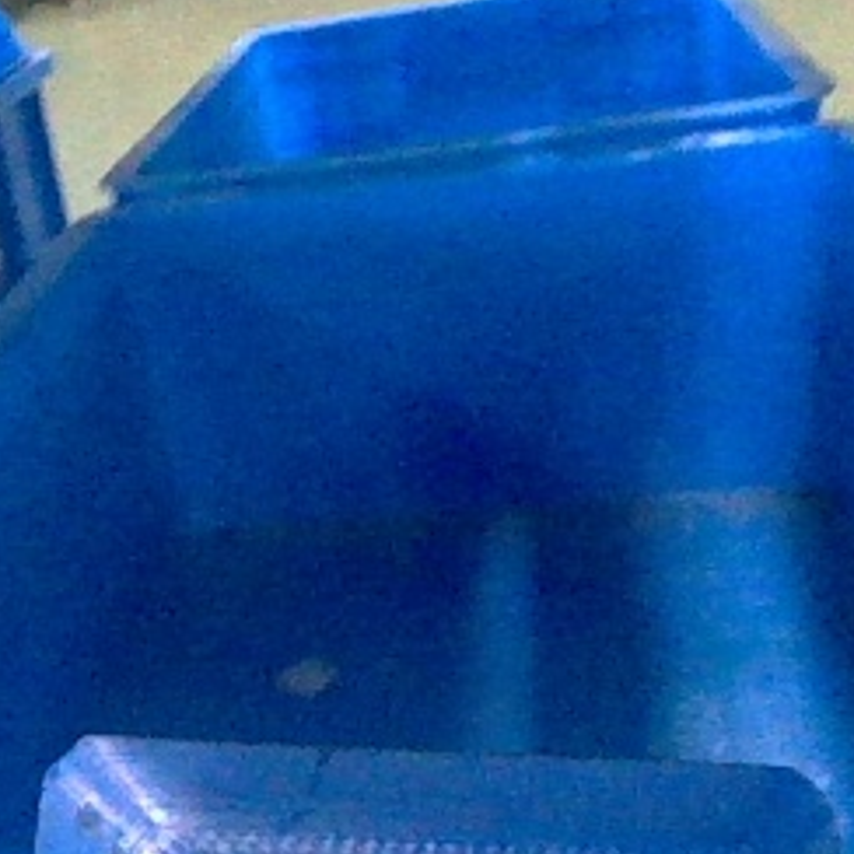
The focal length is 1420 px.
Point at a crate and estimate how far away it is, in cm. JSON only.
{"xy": [645, 54], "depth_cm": 97.5}
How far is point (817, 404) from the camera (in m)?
0.583
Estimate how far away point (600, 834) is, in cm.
6.7
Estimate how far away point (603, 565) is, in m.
0.598
